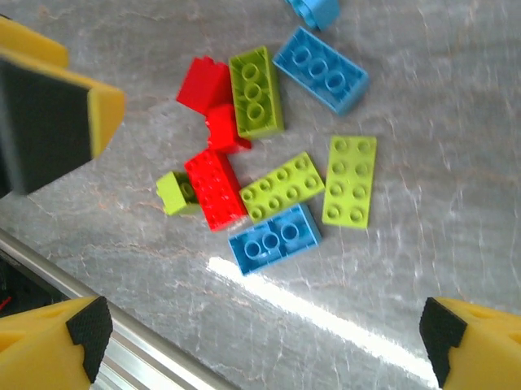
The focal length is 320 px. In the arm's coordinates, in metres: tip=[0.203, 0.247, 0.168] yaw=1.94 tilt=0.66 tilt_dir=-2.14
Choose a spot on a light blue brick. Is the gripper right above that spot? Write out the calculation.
Light blue brick: pixel (337, 81)
Where the gripper would land: (350, 253)
Error right in the picture ≈ -0.004 m
Error up in the picture ≈ 0.120 m
Picture right, in the arm's axes = (cos(yaw), sin(yaw)) = (cos(1.94), sin(1.94)) = (-0.361, 0.933)
Picture up, in the arm's axes = (-sin(yaw), cos(yaw)) = (-0.933, -0.361)
Move = error right × picture right + error up × picture up = -0.004 × (-0.361, 0.933) + 0.120 × (-0.933, -0.361) = (-0.111, -0.047) m
Goal = tip + move = (0.203, 0.247) + (-0.111, -0.047) = (0.092, 0.200) m
Distance to move = √((-0.111)² + (-0.047)²) = 0.121 m
Lined up (within 0.02 m)? 0.121 ≥ 0.02, so no
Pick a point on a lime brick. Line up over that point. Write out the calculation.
Lime brick: pixel (252, 68)
Where the gripper would land: (350, 253)
Error right in the picture ≈ -0.068 m
Error up in the picture ≈ 0.141 m
Picture right, in the arm's axes = (cos(yaw), sin(yaw)) = (cos(1.94), sin(1.94)) = (-0.361, 0.933)
Picture up, in the arm's axes = (-sin(yaw), cos(yaw)) = (-0.933, -0.361)
Move = error right × picture right + error up × picture up = -0.068 × (-0.361, 0.933) + 0.141 × (-0.933, -0.361) = (-0.107, -0.114) m
Goal = tip + move = (0.203, 0.247) + (-0.107, -0.114) = (0.096, 0.133) m
Distance to move = √((-0.107)² + (-0.114)²) = 0.156 m
Lined up to begin with (within 0.02 m)? 0.156 ≥ 0.02, so no
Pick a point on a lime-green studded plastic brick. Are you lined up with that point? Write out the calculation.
Lime-green studded plastic brick: pixel (352, 153)
Where the gripper would land: (350, 253)
Error right in the picture ≈ 0.004 m
Error up in the picture ≈ 0.070 m
Picture right, in the arm's axes = (cos(yaw), sin(yaw)) = (cos(1.94), sin(1.94)) = (-0.361, 0.933)
Picture up, in the arm's axes = (-sin(yaw), cos(yaw)) = (-0.933, -0.361)
Move = error right × picture right + error up × picture up = 0.004 × (-0.361, 0.933) + 0.070 × (-0.933, -0.361) = (-0.067, -0.022) m
Goal = tip + move = (0.203, 0.247) + (-0.067, -0.022) = (0.136, 0.225) m
Distance to move = √((-0.067)² + (-0.022)²) = 0.071 m
Lined up (within 0.02 m)? 0.071 ≥ 0.02, so no
